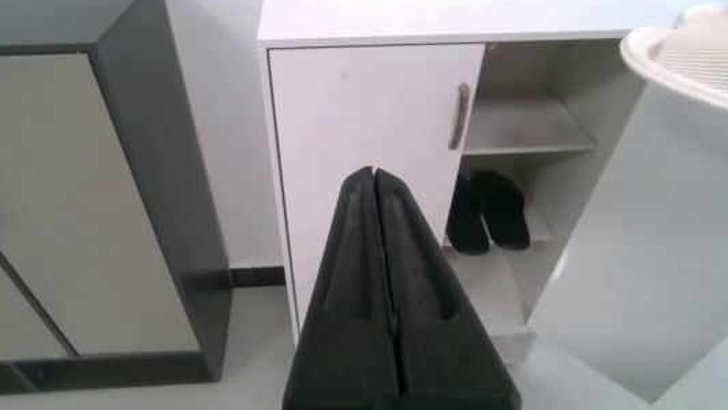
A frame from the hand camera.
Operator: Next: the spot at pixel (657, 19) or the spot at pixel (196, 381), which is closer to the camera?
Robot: the spot at pixel (657, 19)
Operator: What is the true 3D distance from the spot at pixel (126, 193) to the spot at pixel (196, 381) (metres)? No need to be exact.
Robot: 0.43 m
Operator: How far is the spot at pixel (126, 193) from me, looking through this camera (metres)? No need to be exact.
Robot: 0.48 m
